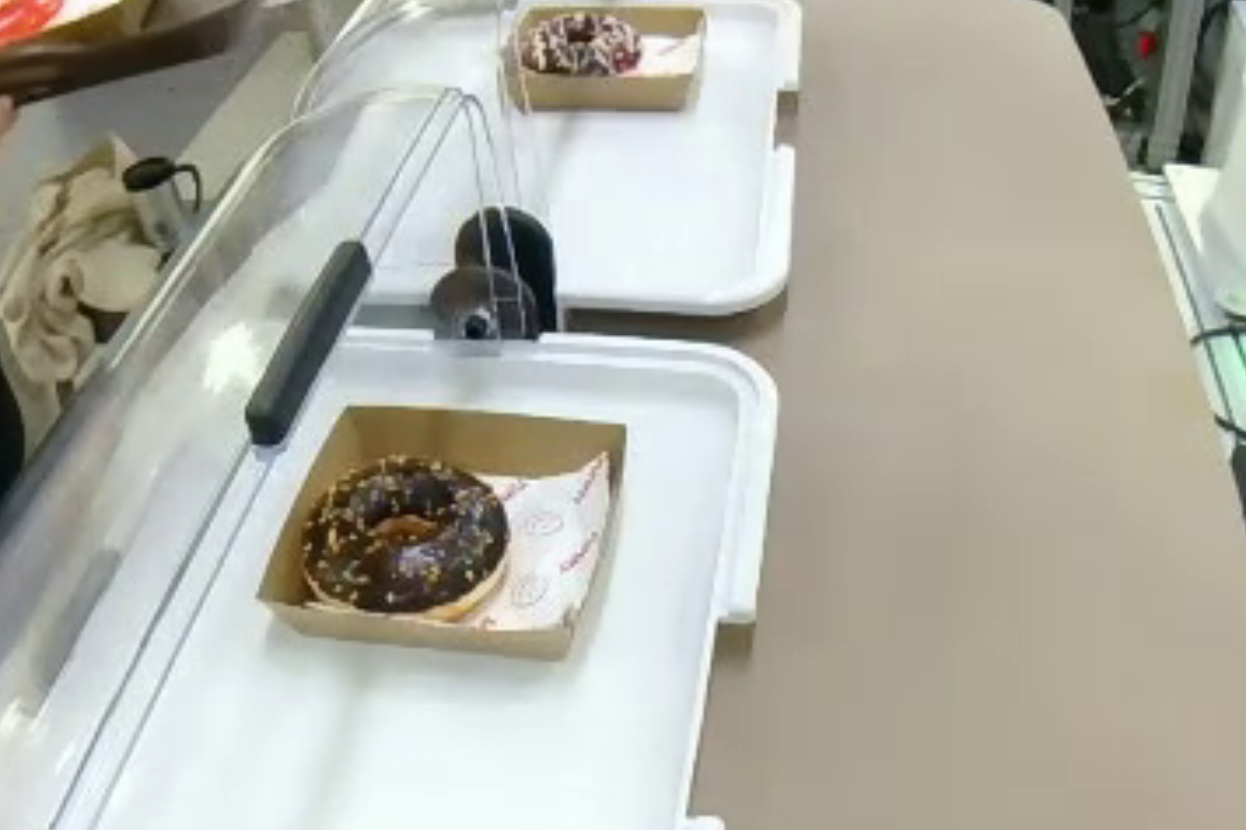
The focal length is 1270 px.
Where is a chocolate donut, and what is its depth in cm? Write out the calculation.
Pixel: (407, 537)
Edge pixels: (304, 526), (506, 546)
Span in the image = √((506 - 304)² + (546 - 526)²) = 203 px
True span ≈ 9.2 cm
Distance from the camera = focal length · true span / span in the image = 1270 · 9.2 / 203 = 57.6 cm
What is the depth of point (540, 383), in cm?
64.2
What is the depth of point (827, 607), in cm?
55.0
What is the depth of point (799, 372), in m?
0.654
